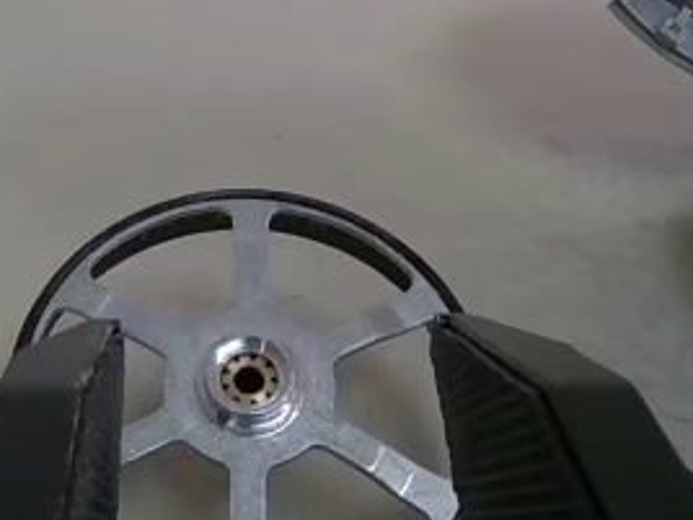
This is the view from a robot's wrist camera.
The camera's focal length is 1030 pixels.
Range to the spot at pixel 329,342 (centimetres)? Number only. 18.0
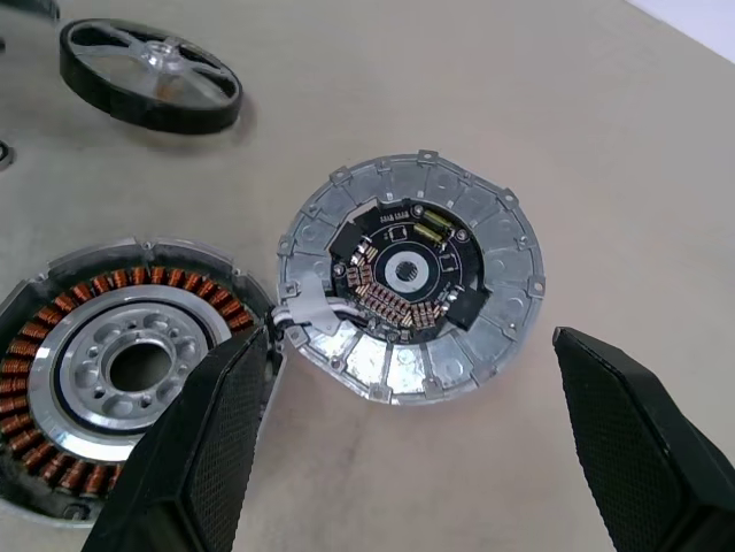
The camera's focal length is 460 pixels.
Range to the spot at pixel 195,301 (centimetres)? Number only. 15.6
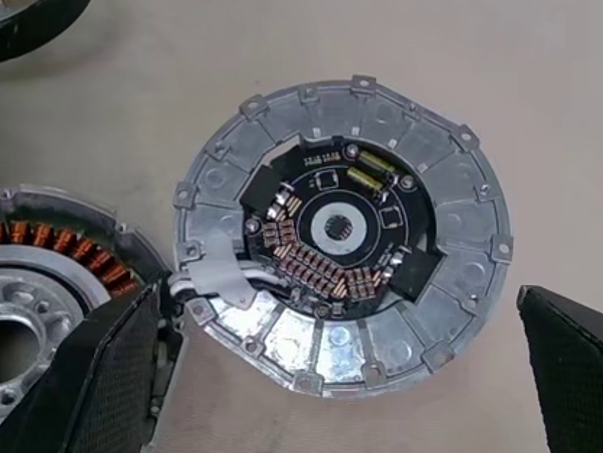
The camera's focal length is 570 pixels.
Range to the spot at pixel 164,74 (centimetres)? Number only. 24.2
